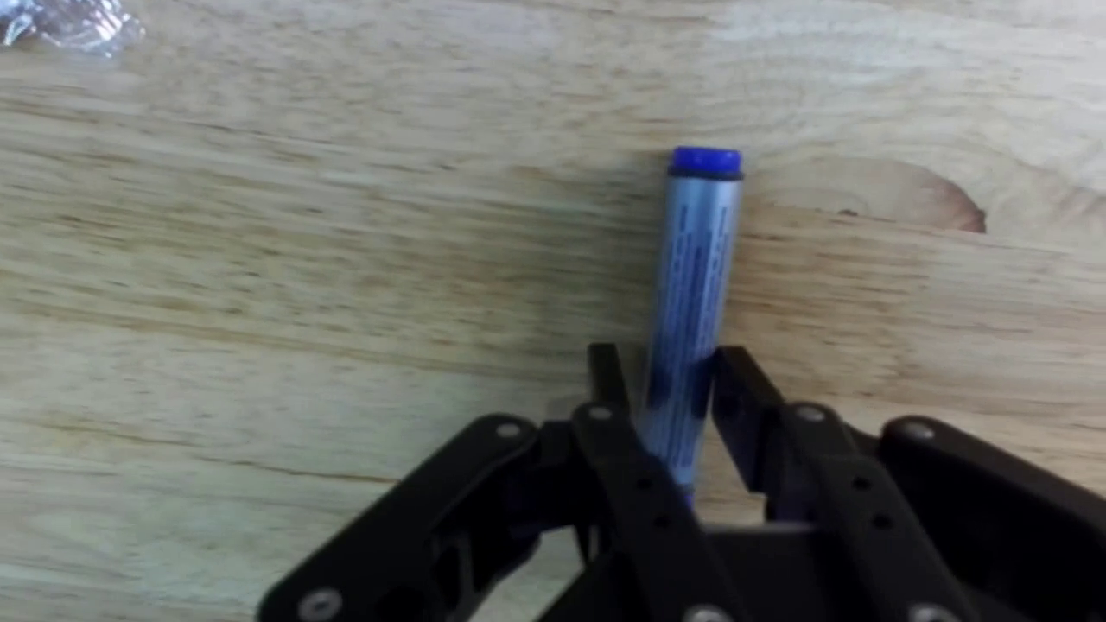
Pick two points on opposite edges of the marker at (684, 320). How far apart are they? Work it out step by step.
Actual span ≈ 1.7 cm
Endpoints: (654, 317), (720, 325)
Span in pixels = √((720 − 654)² + (325 − 317)²) = 66 px
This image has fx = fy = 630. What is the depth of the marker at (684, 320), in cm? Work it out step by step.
Distance from the camera = focal length × actual span ÷ span in pixels = 630 × 1.7 ÷ 66 = 16.2 cm
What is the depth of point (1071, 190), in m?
0.167
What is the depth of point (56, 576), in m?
0.203
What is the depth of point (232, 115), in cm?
16.3
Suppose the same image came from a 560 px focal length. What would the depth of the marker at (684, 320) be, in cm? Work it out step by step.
Distance from the camera = focal length × actual span ÷ span in pixels = 560 × 1.7 ÷ 66 = 14.4 cm
